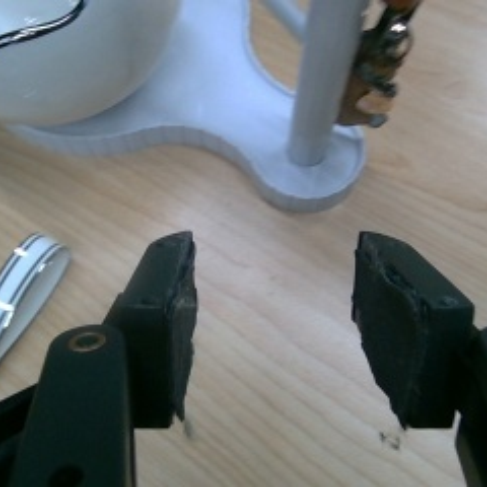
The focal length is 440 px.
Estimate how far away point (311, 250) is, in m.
0.217
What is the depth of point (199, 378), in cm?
19.7
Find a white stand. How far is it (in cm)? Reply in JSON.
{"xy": [210, 104], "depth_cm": 23.2}
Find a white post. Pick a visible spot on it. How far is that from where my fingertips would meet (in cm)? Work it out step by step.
Where the fingertips would meet: at (275, 268), depth ≈ 11.2 cm
White post: at (323, 29), depth ≈ 14.4 cm
Forward = object depth - fingertip depth = 14.4 - 11.2 = 3.2 cm
Right of the fingertips ≈ 1.8 cm
Down from the fingertips ≈ -7.7 cm
Distance = sqrt(forward^2 + right^2 + down^2) = sqrt(3.2^2 + 1.8^2 + (-7.7)^2) = 8.5 cm
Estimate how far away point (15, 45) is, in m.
0.154
